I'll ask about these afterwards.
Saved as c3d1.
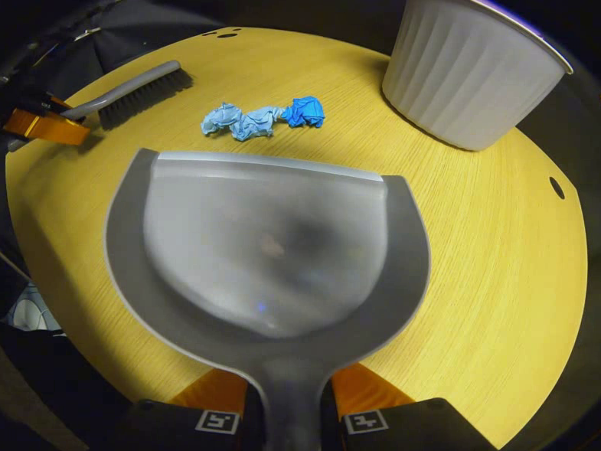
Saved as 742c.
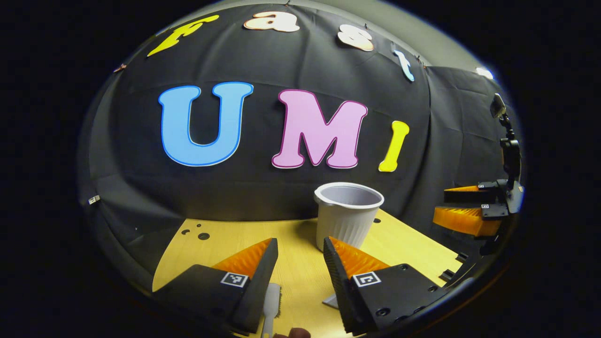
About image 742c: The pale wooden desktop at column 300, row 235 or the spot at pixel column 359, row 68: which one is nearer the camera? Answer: The spot at pixel column 359, row 68
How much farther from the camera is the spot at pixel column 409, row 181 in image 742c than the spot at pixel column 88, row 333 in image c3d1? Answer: 50.2 centimeters
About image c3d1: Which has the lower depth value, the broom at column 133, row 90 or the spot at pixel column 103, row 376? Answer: The spot at pixel column 103, row 376
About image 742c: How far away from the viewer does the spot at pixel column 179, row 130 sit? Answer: 29.0 centimeters
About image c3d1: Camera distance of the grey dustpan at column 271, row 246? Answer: 16.9 centimeters
